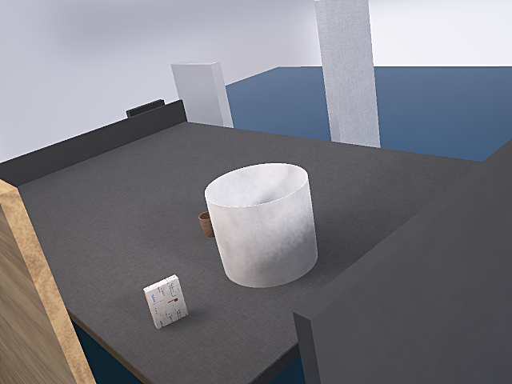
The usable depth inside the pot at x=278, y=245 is 18.7 cm.
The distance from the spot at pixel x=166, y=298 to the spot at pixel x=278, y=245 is 24.7 cm.
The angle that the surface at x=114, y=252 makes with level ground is 0 degrees.
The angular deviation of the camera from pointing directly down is 67 degrees.
